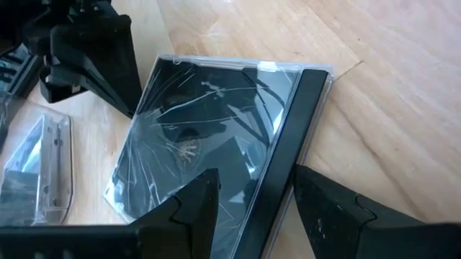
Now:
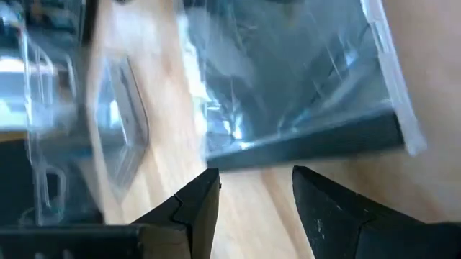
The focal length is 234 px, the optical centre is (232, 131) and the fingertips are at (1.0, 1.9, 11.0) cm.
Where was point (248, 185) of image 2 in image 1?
out of view
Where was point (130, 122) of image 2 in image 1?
[49, 191]
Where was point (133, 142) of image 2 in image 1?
[44, 216]
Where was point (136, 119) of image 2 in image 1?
[59, 189]
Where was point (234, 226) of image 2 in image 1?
out of view
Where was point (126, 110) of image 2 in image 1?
[49, 177]
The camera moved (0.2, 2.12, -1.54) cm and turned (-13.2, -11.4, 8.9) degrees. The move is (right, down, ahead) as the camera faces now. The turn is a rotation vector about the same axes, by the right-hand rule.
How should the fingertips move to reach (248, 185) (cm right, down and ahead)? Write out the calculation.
Same point in image 1: out of view, so can't triangulate
Estimated depth ≈ 14.4 cm
Right of the camera = (x - centre x) * depth / focal length = (248 - 232) * 14.4 / 234 = 1.0 cm
Down from the camera = (y - centre y) * depth / focal length = (185 - 131) * 14.4 / 234 = 3.3 cm
From the fingertips = (right, down, depth) - fingertips = (1.0, 3.3, 14.4) - (1.0, 1.9, 11.0) = (0.0, 1.4, 3.4) cm
Would the fingertips close on that exact spot? no
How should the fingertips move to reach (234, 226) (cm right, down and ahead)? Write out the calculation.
Same point in image 1: out of view, so can't triangulate
Estimated depth ≈ 15.6 cm
Right of the camera = (x - centre x) * depth / focal length = (234 - 232) * 15.6 / 234 = 0.1 cm
Down from the camera = (y - centre y) * depth / focal length = (226 - 131) * 15.6 / 234 = 6.3 cm
From the fingertips = (right, down, depth) - fingertips = (0.1, 6.3, 15.6) - (1.0, 1.9, 11.0) = (-0.9, 4.4, 4.6) cm
Would the fingertips close on that exact spot? no
